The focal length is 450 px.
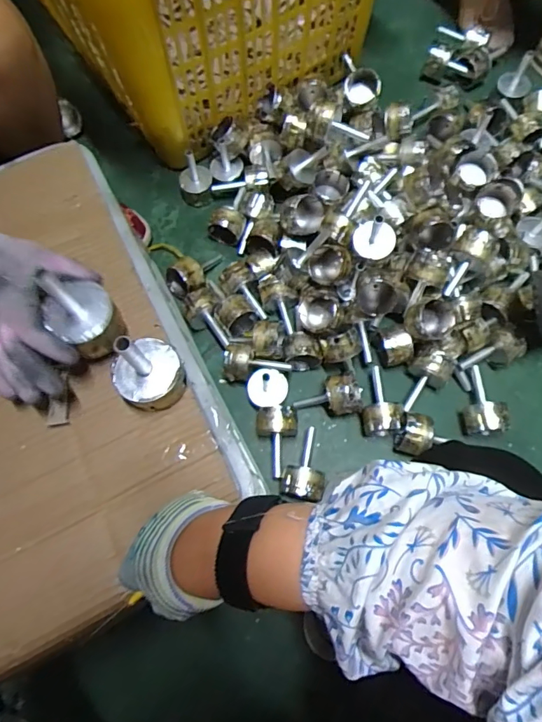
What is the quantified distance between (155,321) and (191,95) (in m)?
0.514

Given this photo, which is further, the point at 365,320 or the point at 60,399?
the point at 365,320

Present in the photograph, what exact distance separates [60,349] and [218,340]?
0.375 metres

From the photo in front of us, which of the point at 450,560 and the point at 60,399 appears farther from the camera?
the point at 60,399

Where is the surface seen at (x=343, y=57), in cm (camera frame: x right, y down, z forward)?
(14.7, -61.3, 91.2)

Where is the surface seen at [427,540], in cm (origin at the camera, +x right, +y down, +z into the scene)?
(7.8, 8.9, 22.4)

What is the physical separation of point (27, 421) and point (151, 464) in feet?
0.448

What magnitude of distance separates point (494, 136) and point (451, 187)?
0.207m

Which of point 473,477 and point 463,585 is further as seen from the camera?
point 473,477

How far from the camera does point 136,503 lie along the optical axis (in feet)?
1.372

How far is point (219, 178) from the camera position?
860 millimetres

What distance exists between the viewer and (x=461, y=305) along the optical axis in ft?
2.344

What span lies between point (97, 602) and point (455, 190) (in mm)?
773

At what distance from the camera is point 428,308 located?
706mm

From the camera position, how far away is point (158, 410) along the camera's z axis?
0.442 m

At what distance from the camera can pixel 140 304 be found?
0.480m

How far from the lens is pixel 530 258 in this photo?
76.1 centimetres

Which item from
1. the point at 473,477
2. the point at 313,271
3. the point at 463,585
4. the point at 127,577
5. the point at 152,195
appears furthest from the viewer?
the point at 152,195

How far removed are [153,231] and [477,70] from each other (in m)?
0.705

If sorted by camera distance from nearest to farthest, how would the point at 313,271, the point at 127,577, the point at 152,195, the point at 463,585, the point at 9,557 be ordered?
1. the point at 463,585
2. the point at 127,577
3. the point at 9,557
4. the point at 313,271
5. the point at 152,195

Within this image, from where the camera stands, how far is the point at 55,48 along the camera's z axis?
100.0 cm

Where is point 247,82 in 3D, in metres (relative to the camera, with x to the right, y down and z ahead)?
(-0.043, -0.500, 0.812)

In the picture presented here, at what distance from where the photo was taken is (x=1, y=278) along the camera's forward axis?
382 mm
